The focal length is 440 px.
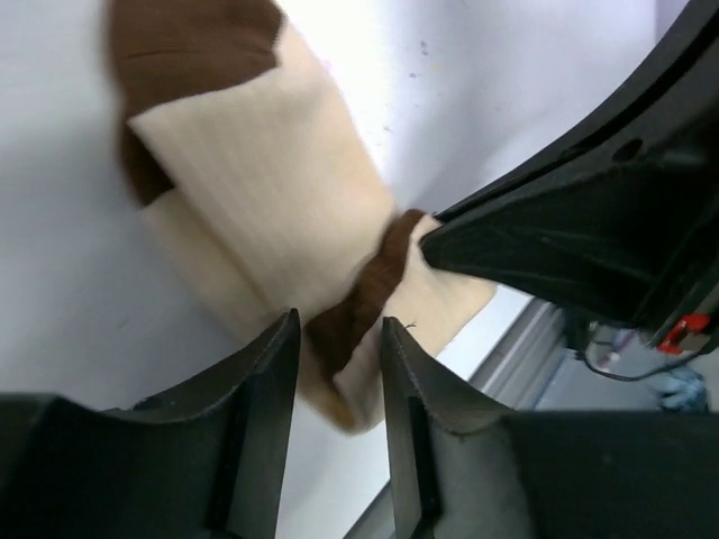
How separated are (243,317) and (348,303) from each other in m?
0.040

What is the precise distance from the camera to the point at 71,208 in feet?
0.360

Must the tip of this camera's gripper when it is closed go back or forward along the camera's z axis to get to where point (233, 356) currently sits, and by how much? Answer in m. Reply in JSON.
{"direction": "back", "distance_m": 0.046}

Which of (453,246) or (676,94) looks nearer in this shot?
(676,94)

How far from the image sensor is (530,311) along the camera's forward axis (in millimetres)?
323

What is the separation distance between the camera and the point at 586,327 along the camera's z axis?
1.192ft

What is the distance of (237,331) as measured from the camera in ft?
0.482

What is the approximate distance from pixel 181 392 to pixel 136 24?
97 millimetres

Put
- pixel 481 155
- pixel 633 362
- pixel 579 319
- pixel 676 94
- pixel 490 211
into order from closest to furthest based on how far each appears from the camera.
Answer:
pixel 676 94, pixel 490 211, pixel 481 155, pixel 579 319, pixel 633 362

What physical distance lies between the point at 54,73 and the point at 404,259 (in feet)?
0.390

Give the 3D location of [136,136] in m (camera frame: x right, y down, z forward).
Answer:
(-0.059, -0.036, 0.117)

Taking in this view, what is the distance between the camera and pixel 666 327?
0.448ft

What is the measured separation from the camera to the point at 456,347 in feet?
0.823

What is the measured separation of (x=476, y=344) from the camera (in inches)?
10.55

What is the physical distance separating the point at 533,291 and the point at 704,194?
6.2 centimetres

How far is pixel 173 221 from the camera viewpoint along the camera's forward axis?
12.8 cm

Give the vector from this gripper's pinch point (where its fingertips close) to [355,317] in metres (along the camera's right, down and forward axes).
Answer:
(0.005, -0.001, 0.011)

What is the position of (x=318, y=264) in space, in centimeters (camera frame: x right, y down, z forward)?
(-1.4, -0.3, 15.8)

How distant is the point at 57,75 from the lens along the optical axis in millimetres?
105

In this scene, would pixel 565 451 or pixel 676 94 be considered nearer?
pixel 565 451

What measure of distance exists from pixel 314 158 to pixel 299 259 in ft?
0.116

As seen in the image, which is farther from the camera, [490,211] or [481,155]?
[481,155]

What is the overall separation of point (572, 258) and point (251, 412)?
4.91 inches

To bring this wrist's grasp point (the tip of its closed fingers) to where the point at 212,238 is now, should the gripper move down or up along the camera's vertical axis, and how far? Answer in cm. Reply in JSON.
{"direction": "up", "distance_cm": 2.8}

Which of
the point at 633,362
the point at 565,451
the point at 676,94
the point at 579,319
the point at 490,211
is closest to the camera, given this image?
the point at 565,451

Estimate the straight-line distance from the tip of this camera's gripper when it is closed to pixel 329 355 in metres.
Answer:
0.013

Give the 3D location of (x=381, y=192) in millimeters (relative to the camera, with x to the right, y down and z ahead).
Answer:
(10, -33, 180)
